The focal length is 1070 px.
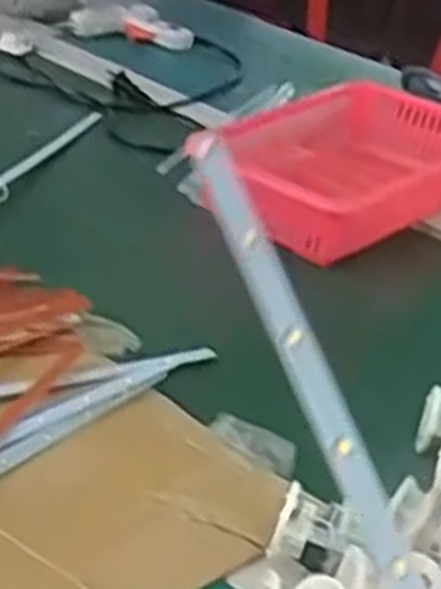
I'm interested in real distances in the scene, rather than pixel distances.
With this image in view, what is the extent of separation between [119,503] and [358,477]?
28.3 cm

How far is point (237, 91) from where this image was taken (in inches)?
46.17

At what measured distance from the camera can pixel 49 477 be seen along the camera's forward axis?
0.548 m

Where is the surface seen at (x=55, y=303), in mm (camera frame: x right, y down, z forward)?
(-111, 6, 712)

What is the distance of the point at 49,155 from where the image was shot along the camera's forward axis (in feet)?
3.147

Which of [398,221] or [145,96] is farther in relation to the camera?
[145,96]

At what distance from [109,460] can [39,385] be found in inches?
2.63

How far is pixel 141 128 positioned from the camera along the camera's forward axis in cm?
106.5

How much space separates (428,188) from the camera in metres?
0.900

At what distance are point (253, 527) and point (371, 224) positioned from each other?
0.380 metres

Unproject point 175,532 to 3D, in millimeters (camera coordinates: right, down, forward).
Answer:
(-22, 117, 518)

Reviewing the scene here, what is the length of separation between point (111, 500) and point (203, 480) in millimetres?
54

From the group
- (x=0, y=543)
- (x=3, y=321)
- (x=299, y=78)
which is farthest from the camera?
(x=299, y=78)

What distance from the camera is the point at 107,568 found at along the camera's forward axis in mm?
490

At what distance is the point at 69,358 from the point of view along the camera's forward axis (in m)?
0.646

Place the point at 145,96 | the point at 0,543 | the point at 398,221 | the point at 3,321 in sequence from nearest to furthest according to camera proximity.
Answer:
the point at 0,543 → the point at 3,321 → the point at 398,221 → the point at 145,96

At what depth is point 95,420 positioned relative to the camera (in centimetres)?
59.6

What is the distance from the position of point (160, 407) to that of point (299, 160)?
16.73 inches

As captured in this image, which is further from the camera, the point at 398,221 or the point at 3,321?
the point at 398,221

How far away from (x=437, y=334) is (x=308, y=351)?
2.113 feet

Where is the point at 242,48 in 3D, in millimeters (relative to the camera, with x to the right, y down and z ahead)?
(24, -290, 1303)

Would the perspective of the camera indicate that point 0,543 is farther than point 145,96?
No

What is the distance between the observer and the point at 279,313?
0.288m
